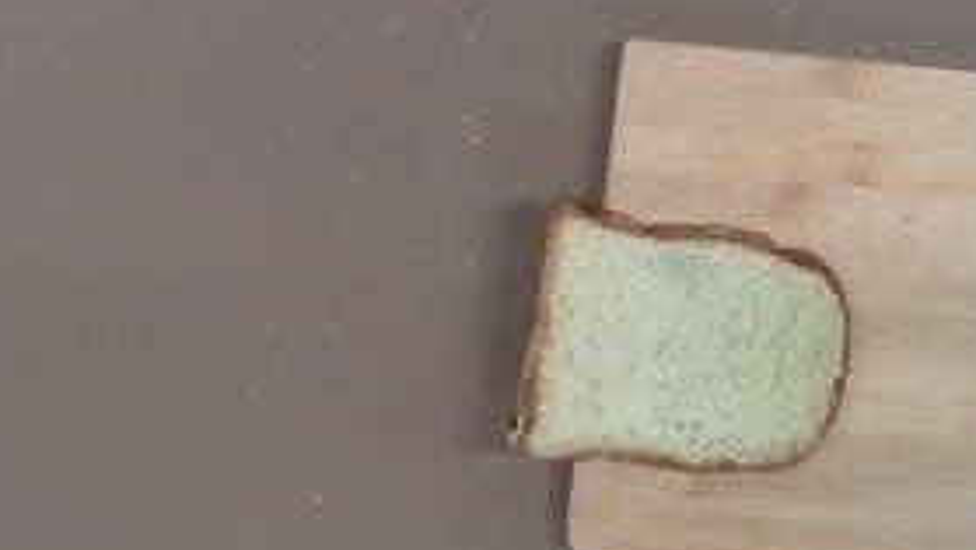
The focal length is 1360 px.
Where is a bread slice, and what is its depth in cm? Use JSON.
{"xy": [690, 345], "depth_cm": 59.3}
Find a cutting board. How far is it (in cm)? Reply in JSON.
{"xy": [918, 173], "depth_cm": 60.1}
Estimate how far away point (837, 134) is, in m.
0.60
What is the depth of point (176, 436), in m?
0.63
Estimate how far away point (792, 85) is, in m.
0.59
